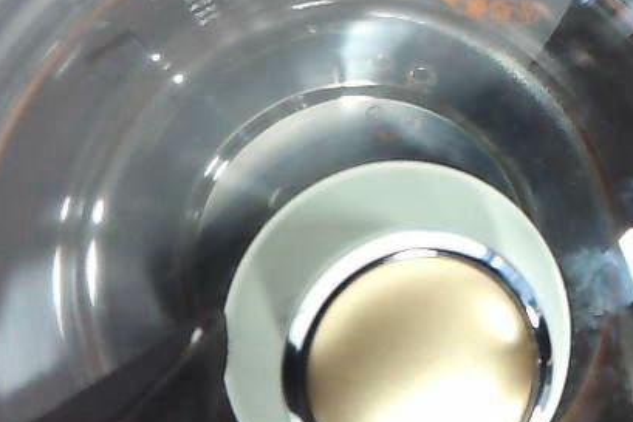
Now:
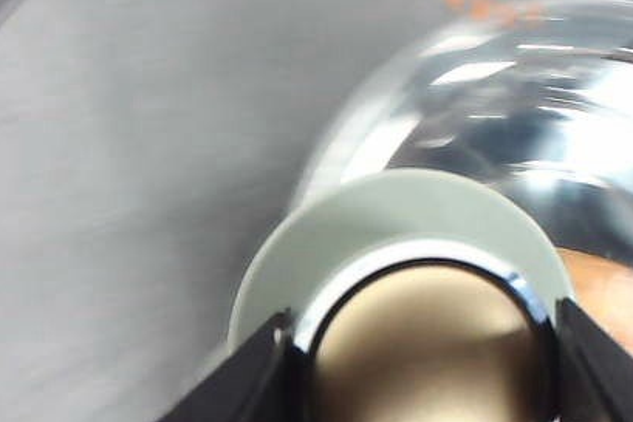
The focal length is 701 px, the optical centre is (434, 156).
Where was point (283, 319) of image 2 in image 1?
on the gripper
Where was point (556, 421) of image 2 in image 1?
on the gripper
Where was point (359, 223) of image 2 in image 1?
moved
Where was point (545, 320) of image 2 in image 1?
on the gripper
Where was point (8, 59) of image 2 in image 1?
out of view
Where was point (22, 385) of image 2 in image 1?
out of view
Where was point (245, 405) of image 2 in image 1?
on the gripper
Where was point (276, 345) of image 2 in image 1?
on the gripper
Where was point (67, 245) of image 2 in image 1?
out of view
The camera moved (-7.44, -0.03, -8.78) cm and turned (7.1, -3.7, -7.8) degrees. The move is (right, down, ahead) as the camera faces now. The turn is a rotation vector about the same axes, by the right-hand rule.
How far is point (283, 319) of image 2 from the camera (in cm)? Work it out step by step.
In image 1: it moves with the camera, so can't triangulate
Estimated depth ≈ 10.5 cm
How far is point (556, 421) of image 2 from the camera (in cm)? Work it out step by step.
In image 1: it moves with the camera, so can't triangulate
Estimated depth ≈ 10.1 cm
